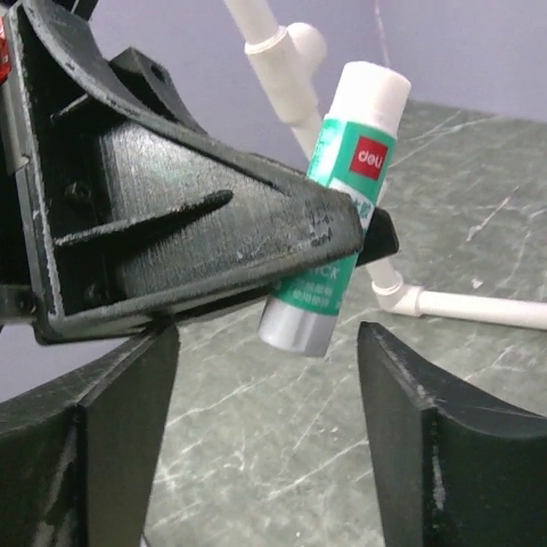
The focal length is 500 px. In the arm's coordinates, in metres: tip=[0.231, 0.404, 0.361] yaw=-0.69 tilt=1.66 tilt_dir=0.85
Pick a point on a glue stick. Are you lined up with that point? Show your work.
Glue stick: pixel (360, 128)
Where the gripper would land, going straight down: (267, 333)
Error right in the image ≈ 0.045 m
Error up in the image ≈ 0.019 m
Image right, in the arm's axes = (cos(yaw), sin(yaw)) = (cos(-0.69), sin(-0.69)) = (0.771, -0.637)
Image up, in the arm's axes = (-sin(yaw), cos(yaw)) = (0.637, 0.771)
Move = error right × image right + error up × image up = 0.045 × (0.771, -0.637) + 0.019 × (0.637, 0.771) = (0.047, -0.014) m
Goal = tip + move = (0.231, 0.404) + (0.047, -0.014) = (0.278, 0.390) m
Distance to move = √(0.047² + (-0.014)²) = 0.049 m
Lined up (within 0.02 m)? 0.049 ≥ 0.02, so no
